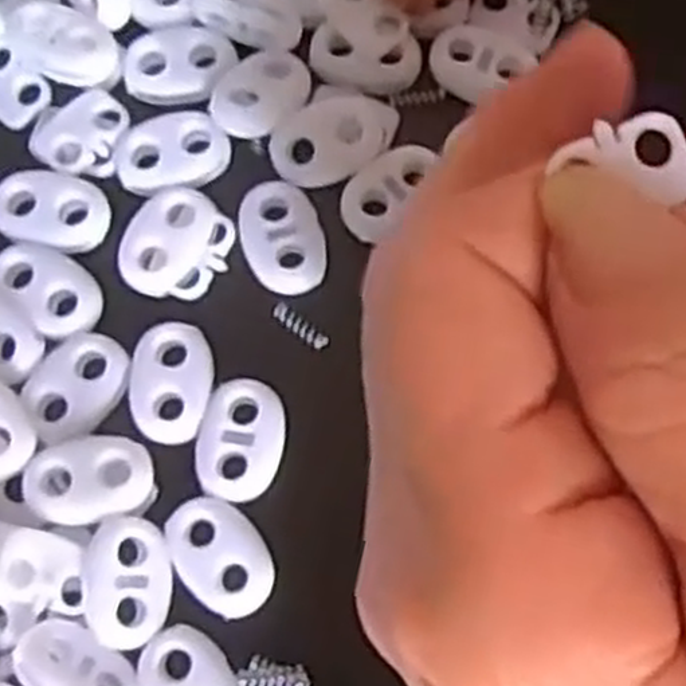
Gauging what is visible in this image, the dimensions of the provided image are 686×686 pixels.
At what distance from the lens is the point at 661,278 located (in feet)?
0.393

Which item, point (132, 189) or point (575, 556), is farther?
point (132, 189)

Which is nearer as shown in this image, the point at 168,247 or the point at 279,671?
the point at 279,671

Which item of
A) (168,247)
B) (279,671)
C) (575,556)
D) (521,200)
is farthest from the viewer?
(168,247)

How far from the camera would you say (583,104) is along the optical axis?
0.521 feet

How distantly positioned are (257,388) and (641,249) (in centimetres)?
9.5

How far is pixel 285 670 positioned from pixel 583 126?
10.6 centimetres

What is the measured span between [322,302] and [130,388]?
0.040m

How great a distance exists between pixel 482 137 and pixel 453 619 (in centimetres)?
7.1

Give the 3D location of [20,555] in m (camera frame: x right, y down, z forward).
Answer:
(-0.055, 0.036, 0.187)

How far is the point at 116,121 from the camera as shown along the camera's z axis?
0.725 ft

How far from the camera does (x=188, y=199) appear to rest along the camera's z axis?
213 mm

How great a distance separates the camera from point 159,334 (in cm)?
20.5

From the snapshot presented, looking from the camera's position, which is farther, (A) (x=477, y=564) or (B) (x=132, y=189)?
(B) (x=132, y=189)

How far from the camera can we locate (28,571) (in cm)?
18.7

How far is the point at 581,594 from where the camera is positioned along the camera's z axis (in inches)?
4.25

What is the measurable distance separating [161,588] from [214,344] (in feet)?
0.153

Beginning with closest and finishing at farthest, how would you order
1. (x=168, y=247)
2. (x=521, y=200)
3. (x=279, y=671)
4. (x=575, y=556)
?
1. (x=575, y=556)
2. (x=521, y=200)
3. (x=279, y=671)
4. (x=168, y=247)

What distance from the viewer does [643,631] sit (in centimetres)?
10.7

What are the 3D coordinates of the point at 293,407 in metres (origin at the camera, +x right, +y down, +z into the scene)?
(-0.009, 0.012, 0.205)

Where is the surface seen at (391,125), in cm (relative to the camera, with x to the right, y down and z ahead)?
(1.0, -4.4, 22.0)

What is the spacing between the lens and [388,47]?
8.58 inches

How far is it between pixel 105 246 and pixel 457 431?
0.117m
